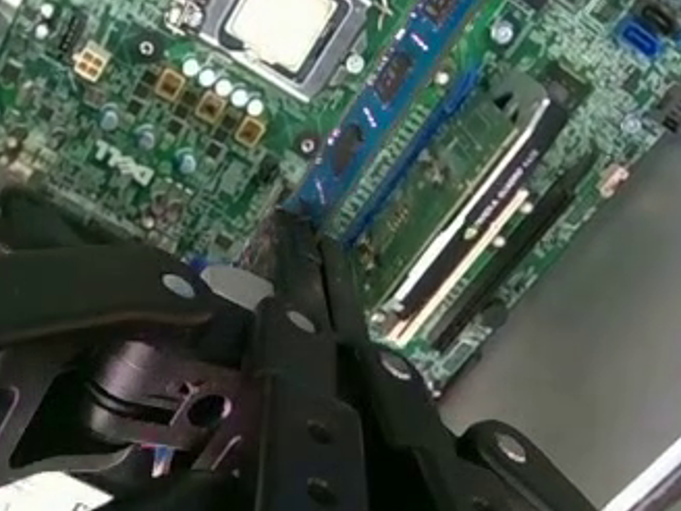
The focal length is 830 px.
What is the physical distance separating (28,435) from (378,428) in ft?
0.155

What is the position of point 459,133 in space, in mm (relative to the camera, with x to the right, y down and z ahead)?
(42, -43, 309)

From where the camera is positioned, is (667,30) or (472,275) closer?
(667,30)

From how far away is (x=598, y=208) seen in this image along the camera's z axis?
36.6 centimetres

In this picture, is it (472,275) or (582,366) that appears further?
(472,275)

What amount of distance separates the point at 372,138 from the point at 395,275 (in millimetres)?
129

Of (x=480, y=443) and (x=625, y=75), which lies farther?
(x=625, y=75)

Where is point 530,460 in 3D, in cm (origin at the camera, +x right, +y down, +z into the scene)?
(2.8, 3.1, 12.6)

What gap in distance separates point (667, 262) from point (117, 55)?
0.715 ft

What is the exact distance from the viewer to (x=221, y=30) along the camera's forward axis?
0.316 meters

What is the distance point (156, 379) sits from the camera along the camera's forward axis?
0.111 meters

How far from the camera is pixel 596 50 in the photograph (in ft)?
1.102

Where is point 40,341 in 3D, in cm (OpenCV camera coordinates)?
(-3.5, 1.0, 9.3)

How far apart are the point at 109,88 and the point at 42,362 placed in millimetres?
250

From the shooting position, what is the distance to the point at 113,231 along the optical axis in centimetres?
35.1

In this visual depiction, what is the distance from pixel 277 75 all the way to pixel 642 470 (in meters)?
0.191

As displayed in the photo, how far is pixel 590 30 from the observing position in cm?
33.3

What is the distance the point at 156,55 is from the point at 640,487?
228 mm

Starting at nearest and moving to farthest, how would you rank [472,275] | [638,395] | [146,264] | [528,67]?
[146,264], [638,395], [528,67], [472,275]

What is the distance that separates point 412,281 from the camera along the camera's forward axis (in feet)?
0.962

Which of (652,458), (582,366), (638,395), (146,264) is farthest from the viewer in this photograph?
(582,366)

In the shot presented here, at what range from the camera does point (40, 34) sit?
0.315 metres

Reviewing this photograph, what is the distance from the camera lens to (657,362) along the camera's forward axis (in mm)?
270
